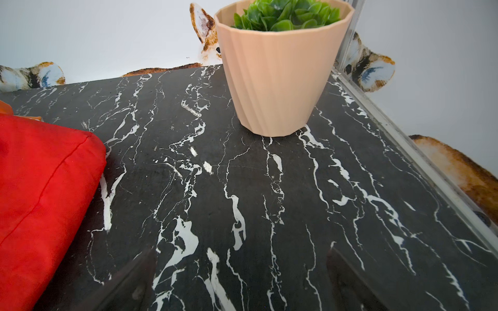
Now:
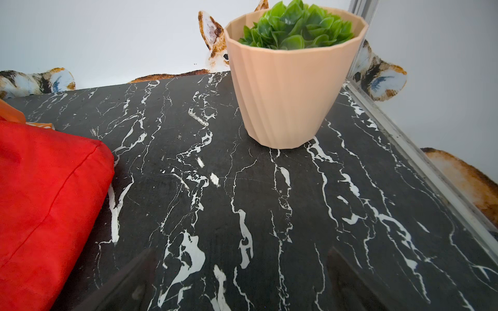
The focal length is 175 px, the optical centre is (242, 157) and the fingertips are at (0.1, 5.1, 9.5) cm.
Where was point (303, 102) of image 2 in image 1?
[293, 86]
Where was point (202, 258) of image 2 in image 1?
[196, 242]
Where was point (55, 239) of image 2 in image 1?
[46, 227]
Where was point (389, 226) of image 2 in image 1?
[378, 206]
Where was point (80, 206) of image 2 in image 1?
[71, 195]
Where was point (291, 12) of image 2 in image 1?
out of view
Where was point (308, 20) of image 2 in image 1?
[296, 5]
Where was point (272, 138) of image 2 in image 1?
[264, 125]
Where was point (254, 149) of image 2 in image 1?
[247, 138]
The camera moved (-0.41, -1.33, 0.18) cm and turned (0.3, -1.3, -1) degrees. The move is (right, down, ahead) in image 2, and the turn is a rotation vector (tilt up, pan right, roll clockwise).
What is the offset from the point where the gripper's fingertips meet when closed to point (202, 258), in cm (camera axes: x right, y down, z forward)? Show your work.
Same point in image 1: (196, 242)
Lens distortion: small
Without the rotation = (196, 242) rotated by (-0.3, 1.3, 1) degrees = (199, 242)
Disparity in y = 242 - 258 = -16 px
Pixels from centre = 242 - 157 = 85 px
Depth = (focal length * move down - pixels from centre * move ahead) / disparity = (175 * (-1.33) - 85 * 0.18) / (-16) = (-232.75 - 15.3) / (-16) = -248.05 / (-16) = 15.5 cm
Right of the camera ≈ -3.5 cm
Down from the camera ≈ 8.4 cm
From the fingertips = (right, down, depth) - fingertips = (-3.5, 8.4, 15.5) - (0.1, 5.1, 9.5) = (-3.6, 3.3, 6.0) cm
Between the fingers? no
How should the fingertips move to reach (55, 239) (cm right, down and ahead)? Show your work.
Same point in image 1: (46, 227)
Lens distortion: small, but non-square pixels can throw off triangulation
Depth ≈ 15.0 cm
Right of the camera ≈ -16.1 cm
Down from the camera ≈ 6.6 cm
From the fingertips = (right, down, depth) - fingertips = (-16.1, 6.6, 15.0) - (0.1, 5.1, 9.5) = (-16.2, 1.5, 5.5) cm
Between the fingers? no
